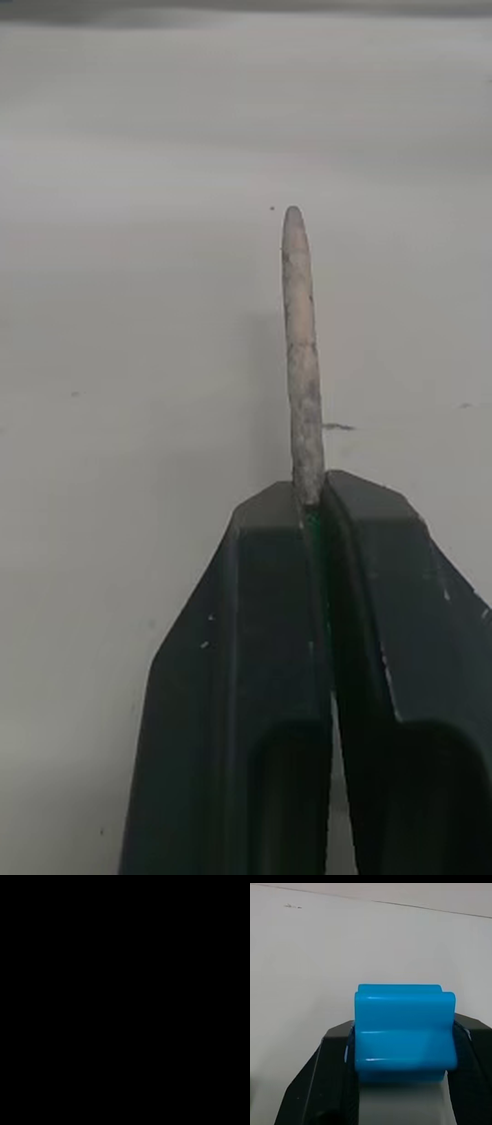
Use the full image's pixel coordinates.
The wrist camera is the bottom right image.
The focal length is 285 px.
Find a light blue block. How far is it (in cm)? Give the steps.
Position in the image: (405, 1030)
Edge pixels: (404, 984), (406, 1081)
Apparent size = sqrt((406 - 404)^2 + (1081 - 984)^2) = 97 px
True size: about 3.0 cm
Depth = focal length * true size / apparent size = 285 * 3.0 / 97 = 8.8 cm
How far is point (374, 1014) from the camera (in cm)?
8.5
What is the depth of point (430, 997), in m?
0.084
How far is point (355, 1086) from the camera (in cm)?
7.9
